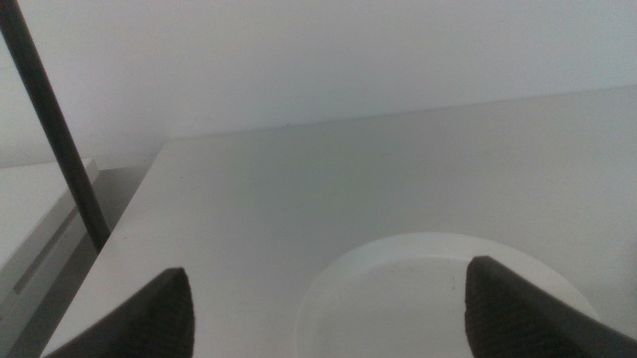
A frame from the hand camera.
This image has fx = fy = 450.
Question: What's the horizontal offset of the white bowl @ [437, 288] from the tool tip in this view?
Answer: 83 mm right

Question: How far should I advance the hand so its fingertips are level with the dark pole @ [55, 129]?
Answer: 293 mm

Question: If we only count the gripper's forward direction, how far is the white bowl @ [437, 288] from the fingertips?
Answer: 177 mm

Question: Could you work out how far sideways the hand has to go to line up with the dark pole @ [55, 129]?
Answer: 236 mm left

